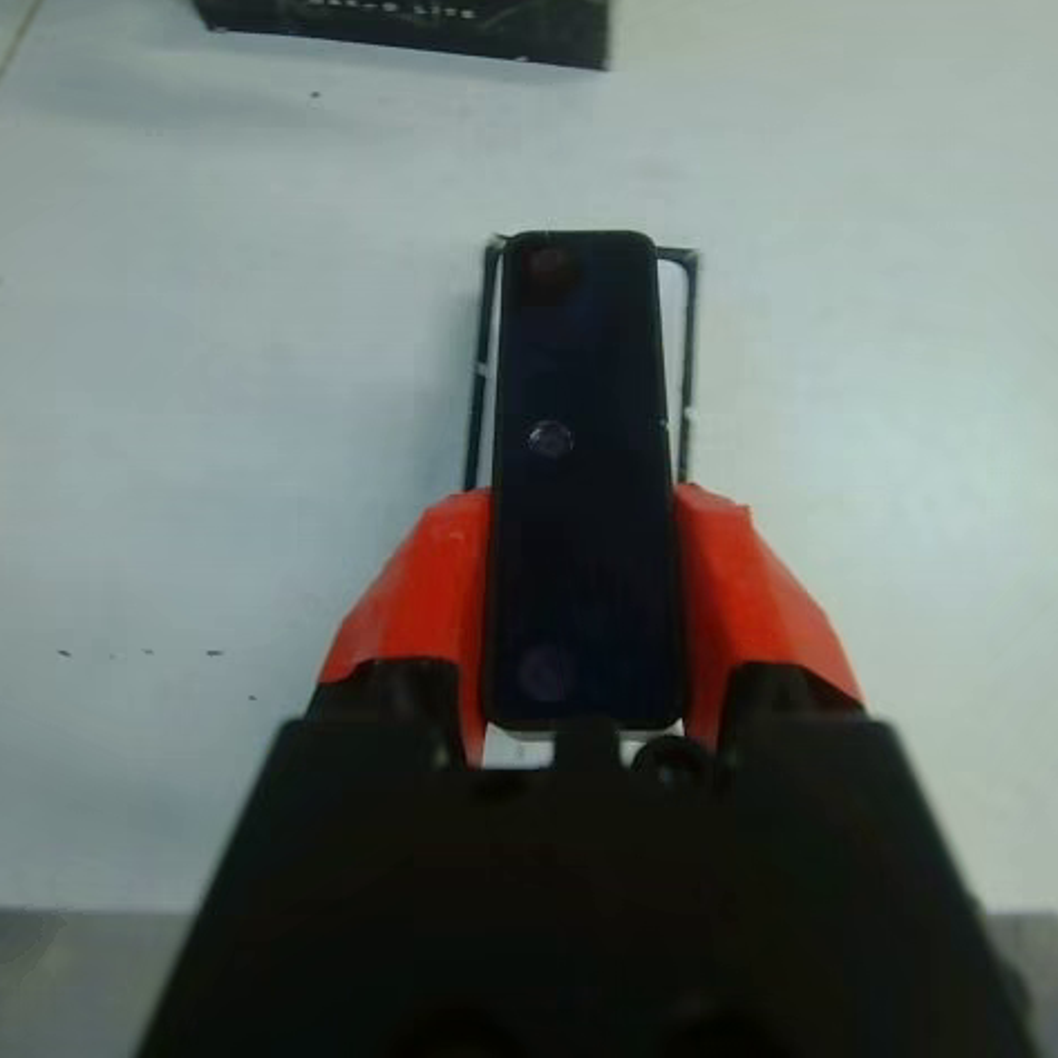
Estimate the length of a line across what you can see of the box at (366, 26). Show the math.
Actual size ~ 10.5 cm
Edges: (209, 26), (607, 26)
Size in pixels = 607 - 209 = 398 px
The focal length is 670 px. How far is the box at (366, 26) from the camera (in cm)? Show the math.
Distance = focal length * actual size / size in pixels = 670 * 10.5 / 398 = 17.7 cm
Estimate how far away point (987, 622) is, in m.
0.160
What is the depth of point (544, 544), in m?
0.105
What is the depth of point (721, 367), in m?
0.165
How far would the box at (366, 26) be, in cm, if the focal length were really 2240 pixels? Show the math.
Distance = focal length * actual size / size in pixels = 2240 * 10.5 / 398 = 59.1 cm
